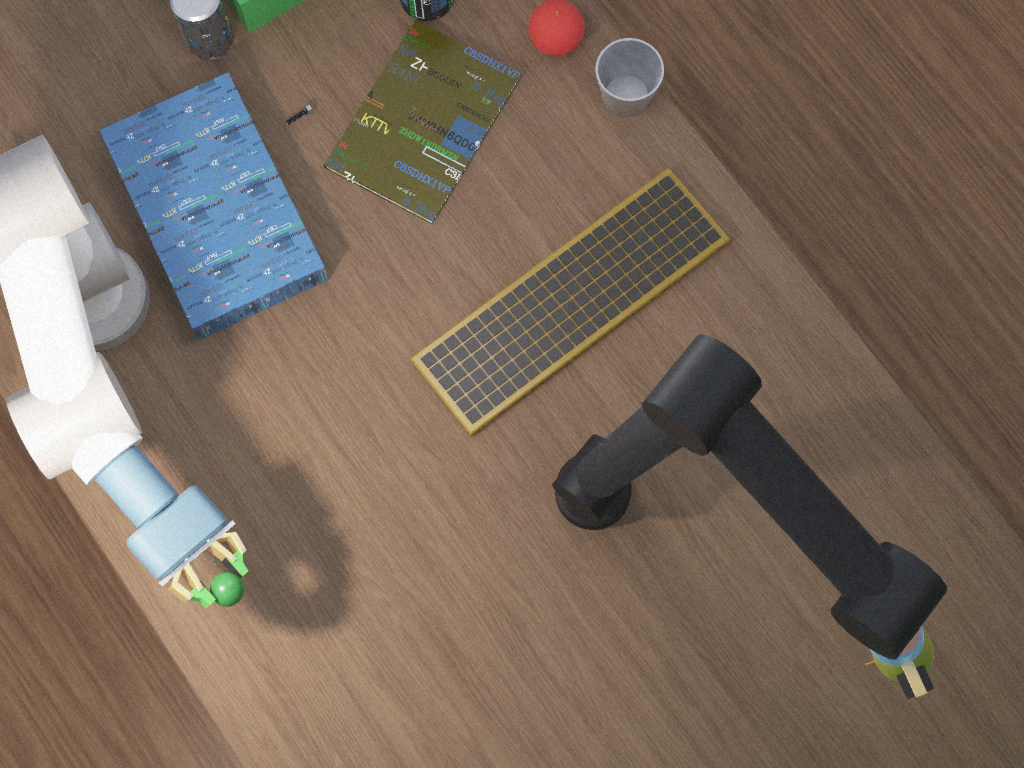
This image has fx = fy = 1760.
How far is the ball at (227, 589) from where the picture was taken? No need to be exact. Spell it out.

two hundred one centimetres

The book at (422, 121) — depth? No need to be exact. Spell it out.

two hundred thirty-eight centimetres

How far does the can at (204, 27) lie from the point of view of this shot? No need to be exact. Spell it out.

two hundred thirty-three centimetres

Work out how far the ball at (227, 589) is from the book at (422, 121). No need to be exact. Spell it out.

seventy-two centimetres

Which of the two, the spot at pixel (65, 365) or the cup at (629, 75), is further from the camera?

the cup at (629, 75)

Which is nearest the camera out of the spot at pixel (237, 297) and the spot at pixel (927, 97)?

the spot at pixel (237, 297)

